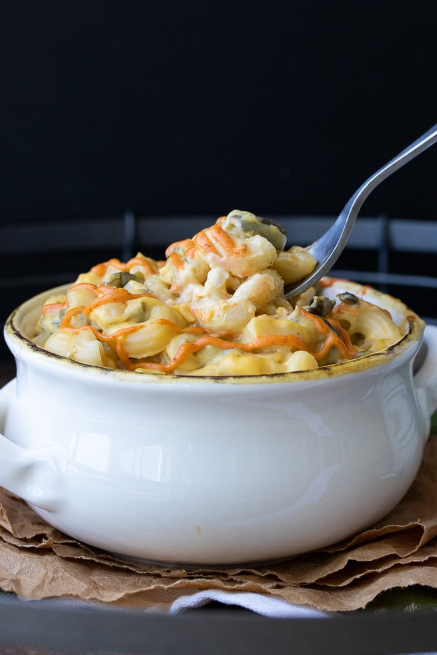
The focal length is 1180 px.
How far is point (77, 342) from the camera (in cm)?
35.5
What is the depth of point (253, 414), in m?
0.332
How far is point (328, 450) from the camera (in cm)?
34.1
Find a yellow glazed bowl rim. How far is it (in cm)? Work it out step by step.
Pixel: (322, 372)
Edge pixels: (11, 350), (420, 340)
Size in the image = √((420 − 11)² + (350 − 340)²) = 409 px
Real size ≈ 12.3 cm
Depth = focal length × real size ÷ size in the image = 1180 × 12.3 ÷ 409 = 35.5 cm
